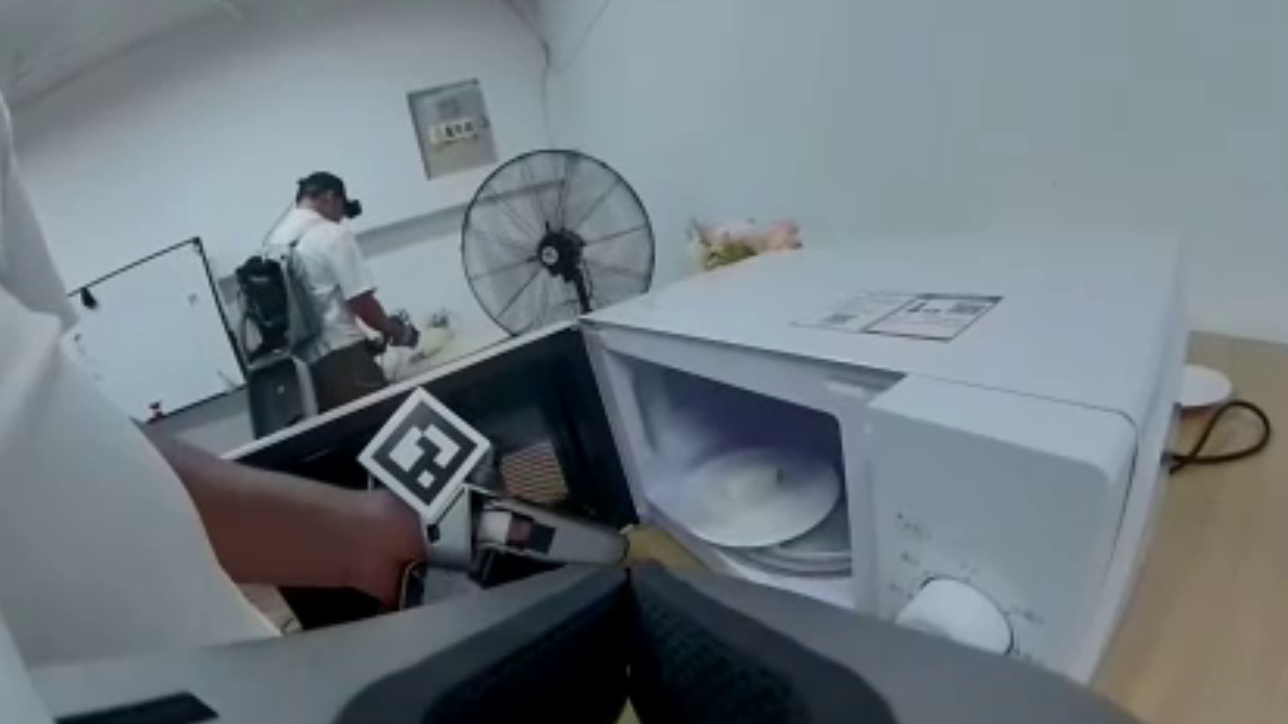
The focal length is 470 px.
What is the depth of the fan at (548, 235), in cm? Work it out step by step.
Physical size: about 69.6 cm
Edges: (466, 263), (640, 205)
Size in the image = sqrt((640 - 466)^2 + (263 - 205)^2) = 183 px
Distance = focal length * physical size / size in the image = 470 * 69.6 / 183 = 178.8 cm
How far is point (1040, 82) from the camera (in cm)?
64.6
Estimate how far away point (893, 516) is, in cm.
15.2
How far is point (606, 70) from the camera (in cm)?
210.3
